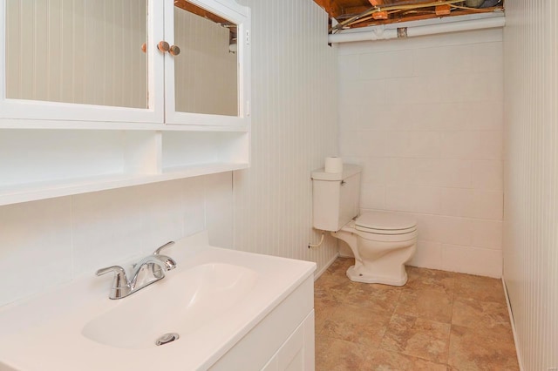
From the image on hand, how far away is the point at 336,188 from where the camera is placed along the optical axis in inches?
114

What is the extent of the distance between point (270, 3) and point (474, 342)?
7.30 feet

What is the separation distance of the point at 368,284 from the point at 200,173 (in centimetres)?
202

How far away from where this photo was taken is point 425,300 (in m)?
2.71

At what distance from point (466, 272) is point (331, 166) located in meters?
1.45

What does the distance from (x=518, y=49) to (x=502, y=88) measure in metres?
1.01

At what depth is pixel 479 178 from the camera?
3.12m

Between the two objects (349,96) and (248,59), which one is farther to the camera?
(349,96)

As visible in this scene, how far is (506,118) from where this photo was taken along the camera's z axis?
2.83 meters

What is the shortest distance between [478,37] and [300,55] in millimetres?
1443

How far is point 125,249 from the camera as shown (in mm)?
1353

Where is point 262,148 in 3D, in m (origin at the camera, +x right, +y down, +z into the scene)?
(-0.09, -0.21, 2.26)

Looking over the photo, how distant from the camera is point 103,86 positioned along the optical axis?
1084 millimetres

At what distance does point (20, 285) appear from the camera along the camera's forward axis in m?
1.04

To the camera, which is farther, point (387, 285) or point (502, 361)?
point (387, 285)

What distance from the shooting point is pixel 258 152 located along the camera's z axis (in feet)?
7.28

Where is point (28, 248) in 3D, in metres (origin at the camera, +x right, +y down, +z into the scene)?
(-0.67, 0.17, 1.06)

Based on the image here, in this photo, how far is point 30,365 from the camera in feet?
2.77

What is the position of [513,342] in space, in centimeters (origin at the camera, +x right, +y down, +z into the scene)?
(128, 86, 215)

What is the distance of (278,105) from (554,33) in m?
1.47

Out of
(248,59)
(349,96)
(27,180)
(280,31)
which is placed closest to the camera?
(27,180)

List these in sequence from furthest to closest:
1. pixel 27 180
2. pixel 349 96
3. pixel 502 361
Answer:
1. pixel 349 96
2. pixel 502 361
3. pixel 27 180
